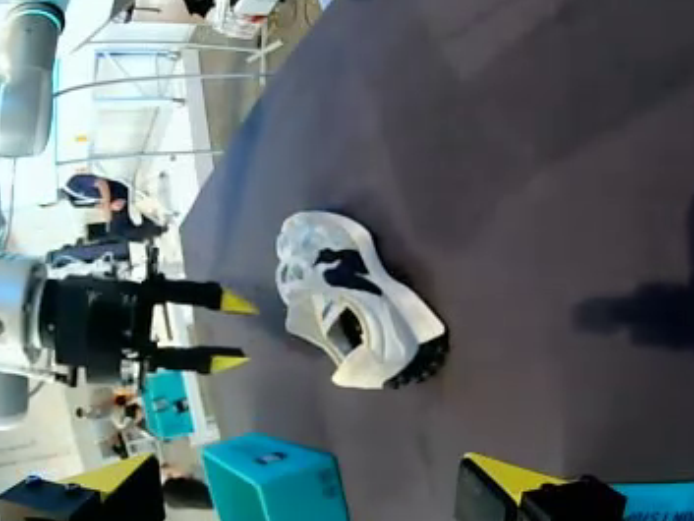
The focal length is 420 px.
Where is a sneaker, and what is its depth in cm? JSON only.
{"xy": [354, 297], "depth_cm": 42.9}
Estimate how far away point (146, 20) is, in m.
2.483
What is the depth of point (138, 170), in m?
4.462
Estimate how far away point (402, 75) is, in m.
0.411
